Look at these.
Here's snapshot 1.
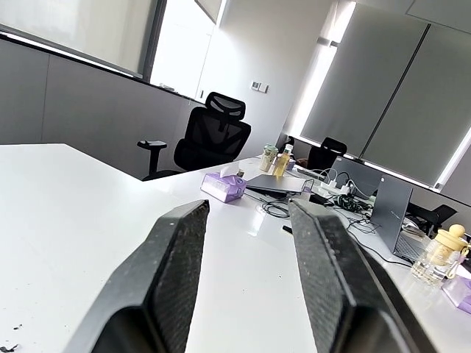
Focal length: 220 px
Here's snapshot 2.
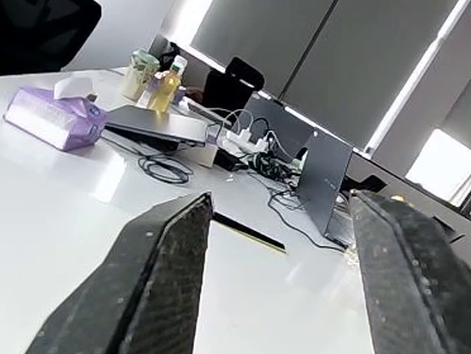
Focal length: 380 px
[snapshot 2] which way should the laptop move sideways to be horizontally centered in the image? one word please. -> left
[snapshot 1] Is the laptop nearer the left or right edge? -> right
